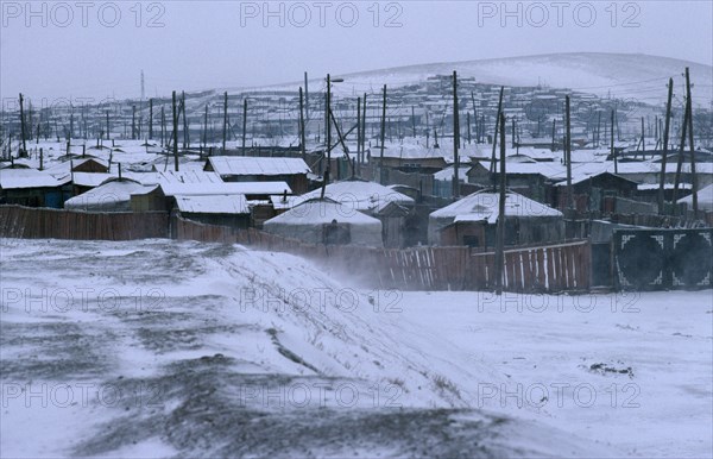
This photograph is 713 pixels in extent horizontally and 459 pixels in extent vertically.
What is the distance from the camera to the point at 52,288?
12969mm

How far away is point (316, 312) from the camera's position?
14305 millimetres

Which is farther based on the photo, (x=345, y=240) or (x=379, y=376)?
(x=345, y=240)

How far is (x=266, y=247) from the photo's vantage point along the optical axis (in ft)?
83.8

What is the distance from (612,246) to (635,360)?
9.64m

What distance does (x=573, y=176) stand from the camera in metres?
60.3

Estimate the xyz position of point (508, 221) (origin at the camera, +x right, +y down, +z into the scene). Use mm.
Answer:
(5488, -280, 35688)

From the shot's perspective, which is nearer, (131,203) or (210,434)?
(210,434)

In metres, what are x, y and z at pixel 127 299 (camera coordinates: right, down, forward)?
(-2.87, 0.87, 12.38)

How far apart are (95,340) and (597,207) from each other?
47229 millimetres

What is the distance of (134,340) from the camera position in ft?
32.2

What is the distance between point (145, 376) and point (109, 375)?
14.5 inches

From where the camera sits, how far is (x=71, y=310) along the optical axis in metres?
11.5

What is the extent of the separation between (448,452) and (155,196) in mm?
34179

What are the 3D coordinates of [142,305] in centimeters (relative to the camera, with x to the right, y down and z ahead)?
(-261, 92, 1200)

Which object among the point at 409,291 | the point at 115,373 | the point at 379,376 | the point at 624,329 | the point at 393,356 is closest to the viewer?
the point at 115,373

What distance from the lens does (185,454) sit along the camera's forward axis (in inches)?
241

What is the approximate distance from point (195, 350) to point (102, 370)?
3.18 feet

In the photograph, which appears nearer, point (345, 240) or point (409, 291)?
point (409, 291)

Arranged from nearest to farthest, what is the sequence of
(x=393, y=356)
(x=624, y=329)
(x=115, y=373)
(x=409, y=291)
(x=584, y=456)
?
(x=584, y=456), (x=115, y=373), (x=393, y=356), (x=624, y=329), (x=409, y=291)

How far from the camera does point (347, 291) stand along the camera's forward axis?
714 inches

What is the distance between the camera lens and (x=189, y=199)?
3528 cm

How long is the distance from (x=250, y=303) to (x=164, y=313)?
144 cm
